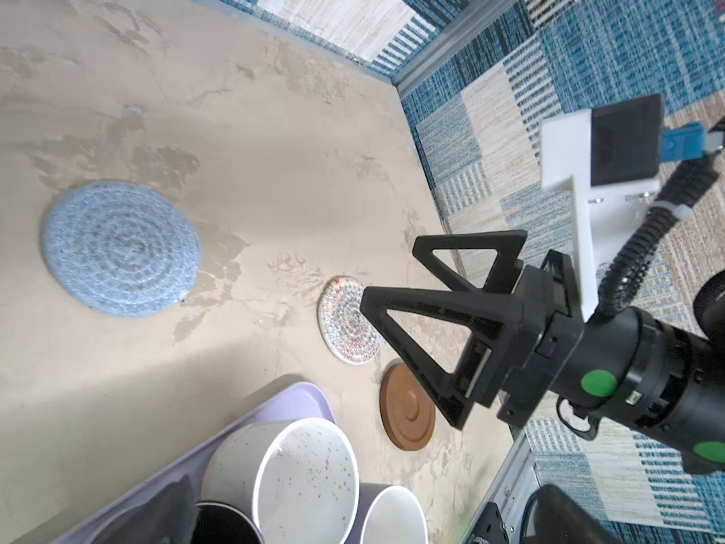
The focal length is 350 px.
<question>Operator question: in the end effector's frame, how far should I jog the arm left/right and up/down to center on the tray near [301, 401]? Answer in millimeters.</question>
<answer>60 millimeters left, 158 millimeters down.</answer>
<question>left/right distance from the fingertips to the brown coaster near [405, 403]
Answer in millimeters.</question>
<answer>61 millimeters right.</answer>
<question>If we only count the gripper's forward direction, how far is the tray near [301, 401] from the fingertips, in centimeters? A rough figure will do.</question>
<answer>22 centimeters.</answer>
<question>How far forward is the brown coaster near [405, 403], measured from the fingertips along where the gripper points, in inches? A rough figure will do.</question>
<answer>12 inches.</answer>
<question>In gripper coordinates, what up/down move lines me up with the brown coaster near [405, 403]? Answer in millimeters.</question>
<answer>238 millimeters down.</answer>
